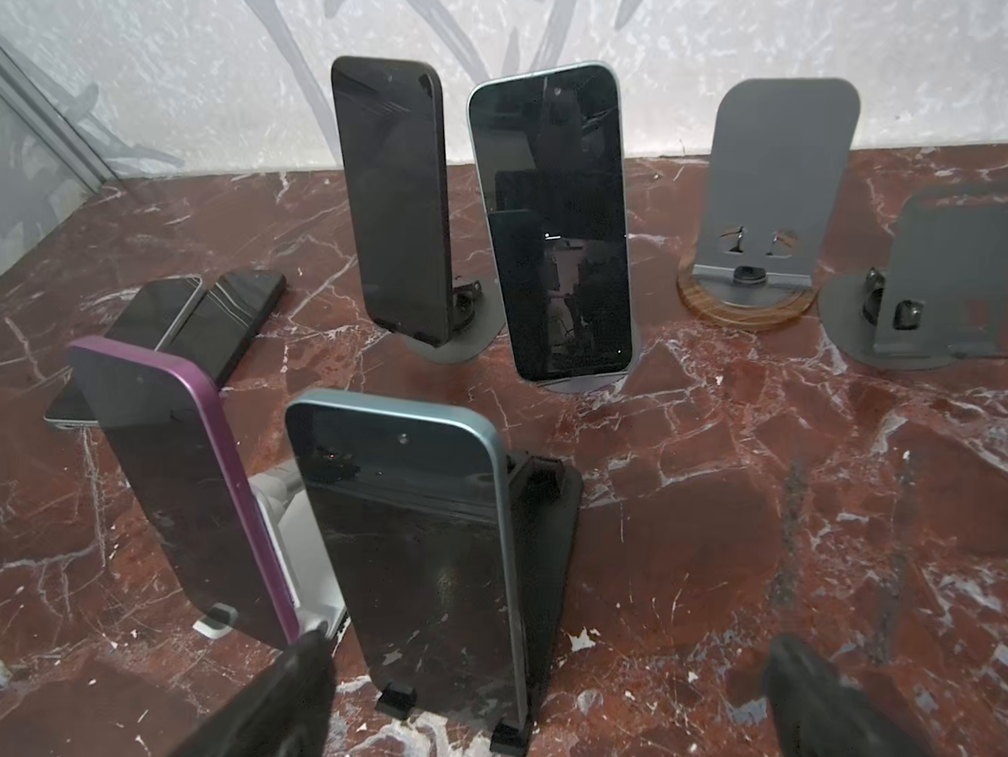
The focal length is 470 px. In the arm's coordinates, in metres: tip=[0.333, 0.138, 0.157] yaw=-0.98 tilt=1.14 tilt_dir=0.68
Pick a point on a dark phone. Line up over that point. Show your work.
Dark phone: at (387, 94)
Spot straight below the gripper: (598, 722)
Offset right in the picture ≈ -0.076 m
Offset up in the picture ≈ 0.242 m
Picture right, in the arm's axes = (cos(yaw), sin(yaw)) = (cos(-0.98), sin(-0.98)) = (0.557, -0.830)
Picture up, in the arm's axes = (-sin(yaw), cos(yaw)) = (0.830, 0.557)
Move = offset right × picture right + offset up × picture up = -0.076 × (0.557, -0.830) + 0.242 × (0.830, 0.557) = (0.159, 0.198) m
New position = tip + move = (0.333, 0.138) + (0.159, 0.198) = (0.492, 0.336) m
Distance to move = √(0.159² + 0.198²) = 0.254 m
Lined up before the move (within 0.02 m)? 0.254 ≥ 0.02, so no
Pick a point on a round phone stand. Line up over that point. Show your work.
Round phone stand: at (484, 327)
Spot straight below the gripper: (598, 722)
Offset right in the picture ≈ -0.067 m
Offset up in the picture ≈ 0.234 m
Picture right, in the arm's axes = (cos(yaw), sin(yaw)) = (cos(-0.98), sin(-0.98)) = (0.557, -0.830)
Picture up, in the arm's axes = (-sin(yaw), cos(yaw)) = (0.830, 0.557)
Move = offset right × picture right + offset up × picture up = -0.067 × (0.557, -0.830) + 0.234 × (0.830, 0.557) = (0.157, 0.186) m
New position = tip + move = (0.333, 0.138) + (0.157, 0.186) = (0.490, 0.324) m
Distance to move = √(0.157² + 0.186²) = 0.243 m
Lined up before the move (within 0.02 m)? 0.243 ≥ 0.02, so no
